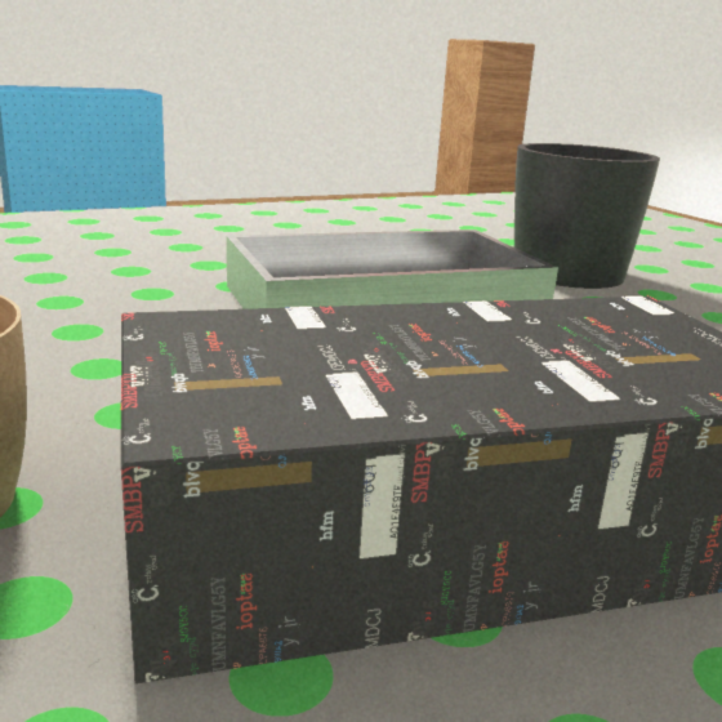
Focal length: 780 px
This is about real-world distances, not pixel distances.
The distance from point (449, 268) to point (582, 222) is 9.0 centimetres.
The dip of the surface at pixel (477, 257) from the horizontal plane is 90°.
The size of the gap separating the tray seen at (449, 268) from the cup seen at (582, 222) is 3.2 centimetres.
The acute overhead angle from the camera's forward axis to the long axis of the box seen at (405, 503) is 73°.
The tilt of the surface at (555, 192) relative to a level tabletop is 85°.
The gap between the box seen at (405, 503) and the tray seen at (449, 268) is 12.4 centimetres.
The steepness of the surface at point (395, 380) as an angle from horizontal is 0°.
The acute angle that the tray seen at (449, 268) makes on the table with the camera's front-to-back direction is 68°.
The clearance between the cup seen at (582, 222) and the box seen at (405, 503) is 21.2 centimetres.
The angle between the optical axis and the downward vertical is 68°.
